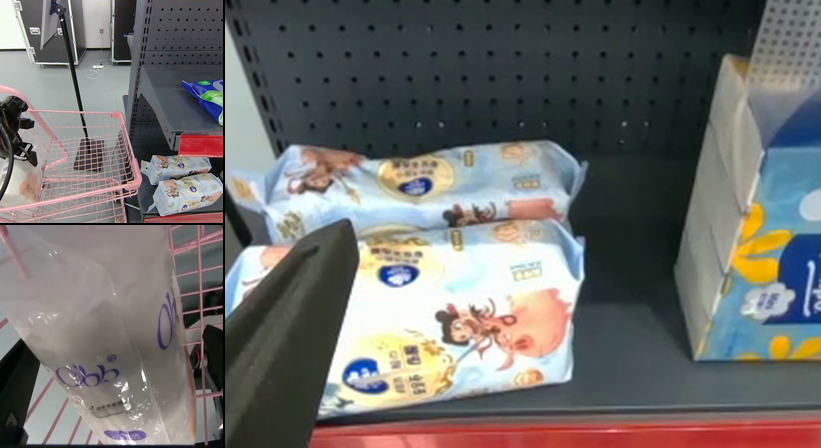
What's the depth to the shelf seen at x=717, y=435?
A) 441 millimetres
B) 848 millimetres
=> A) 441 millimetres
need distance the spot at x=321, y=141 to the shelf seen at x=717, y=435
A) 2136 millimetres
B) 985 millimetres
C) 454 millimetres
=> C) 454 millimetres
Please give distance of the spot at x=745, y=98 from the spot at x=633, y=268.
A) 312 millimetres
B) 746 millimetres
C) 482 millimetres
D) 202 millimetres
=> D) 202 millimetres
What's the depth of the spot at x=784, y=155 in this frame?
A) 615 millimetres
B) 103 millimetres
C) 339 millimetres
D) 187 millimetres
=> C) 339 millimetres
